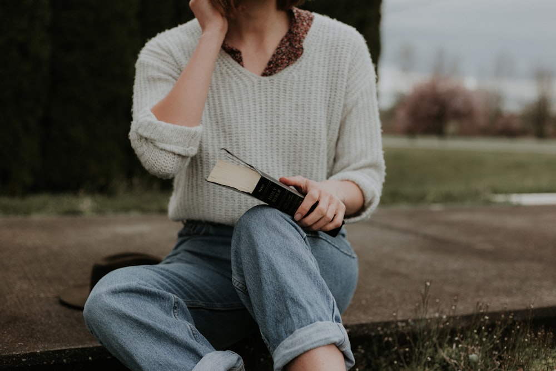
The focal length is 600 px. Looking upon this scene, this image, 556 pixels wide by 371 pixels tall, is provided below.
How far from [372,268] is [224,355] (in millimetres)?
1557

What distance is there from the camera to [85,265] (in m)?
2.74

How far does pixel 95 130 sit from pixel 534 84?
34.7 metres

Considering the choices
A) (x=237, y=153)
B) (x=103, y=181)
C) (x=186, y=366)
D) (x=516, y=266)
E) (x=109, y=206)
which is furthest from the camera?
(x=103, y=181)

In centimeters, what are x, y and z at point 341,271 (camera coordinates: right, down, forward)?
(19, 25, 175)

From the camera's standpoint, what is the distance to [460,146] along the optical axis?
1948cm

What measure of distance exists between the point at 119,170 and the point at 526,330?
14.4 ft

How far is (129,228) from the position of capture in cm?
360

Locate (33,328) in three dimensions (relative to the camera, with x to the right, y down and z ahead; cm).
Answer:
(-77, 45, 188)

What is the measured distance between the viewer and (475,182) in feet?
28.6

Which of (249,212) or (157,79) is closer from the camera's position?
(249,212)

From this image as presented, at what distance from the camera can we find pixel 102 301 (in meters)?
1.43

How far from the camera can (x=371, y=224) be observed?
4.00 m

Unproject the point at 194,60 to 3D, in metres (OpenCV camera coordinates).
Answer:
(-0.25, -0.37, 1.79)

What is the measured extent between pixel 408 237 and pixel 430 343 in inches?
67.4

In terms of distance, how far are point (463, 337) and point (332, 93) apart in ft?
3.09

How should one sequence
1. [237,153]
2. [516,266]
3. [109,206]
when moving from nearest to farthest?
[237,153] < [516,266] < [109,206]

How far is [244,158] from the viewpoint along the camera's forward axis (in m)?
1.86

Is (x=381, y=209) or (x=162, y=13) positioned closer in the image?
(x=381, y=209)

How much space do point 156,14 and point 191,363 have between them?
4.87 m

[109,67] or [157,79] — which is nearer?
[157,79]

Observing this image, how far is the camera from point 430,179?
9844 mm

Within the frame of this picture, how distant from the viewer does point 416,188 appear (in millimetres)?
7074
